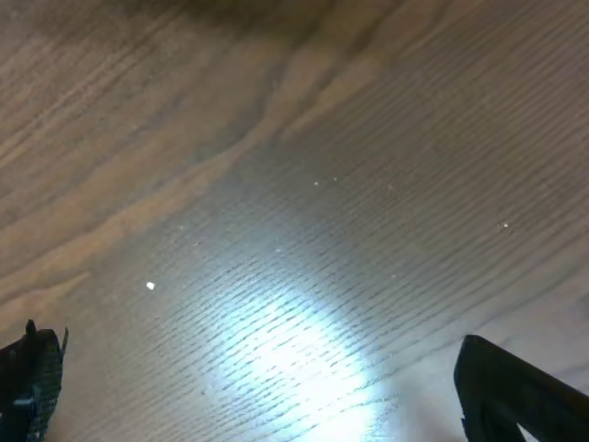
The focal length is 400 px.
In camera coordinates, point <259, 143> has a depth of 8.6 inches.
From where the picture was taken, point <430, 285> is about 9.7 inches away.
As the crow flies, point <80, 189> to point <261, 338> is 5.5 inches.
